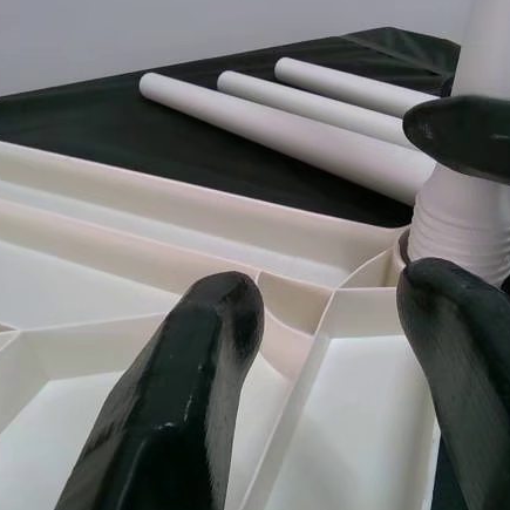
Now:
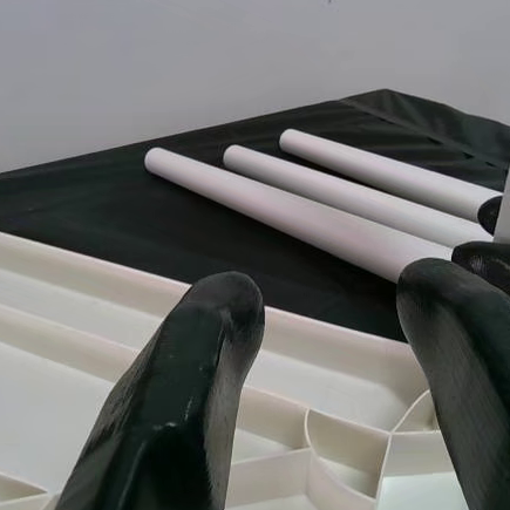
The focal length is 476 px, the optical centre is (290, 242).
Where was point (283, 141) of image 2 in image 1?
[278, 68]
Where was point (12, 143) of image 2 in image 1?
[10, 70]
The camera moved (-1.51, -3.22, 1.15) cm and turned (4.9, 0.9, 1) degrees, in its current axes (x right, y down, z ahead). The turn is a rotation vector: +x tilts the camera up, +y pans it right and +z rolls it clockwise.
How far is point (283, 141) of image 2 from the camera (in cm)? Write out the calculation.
Same point in image 1: (278, 68)
Lens distortion: small
Without the rotation = (278, 68) rotated by (-4.9, -0.9, -1) degrees = (268, 113)
Shift in y = 113 - 141 = -28 px
Pixels from centre = 113 - 242 = -129 px
Depth = (focal length * move down - pixels from centre * move ahead) / shift = (476 * (-3.22) - (-129) * 1.15) / (-28) = (-1532.72 - (-148.35)) / (-28) = -1384.37 / (-28) = 49.4 cm
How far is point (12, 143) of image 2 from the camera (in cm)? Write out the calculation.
Same point in image 1: (10, 70)
Lens distortion: too large to triangulate
Depth by eye: about 53.2 cm
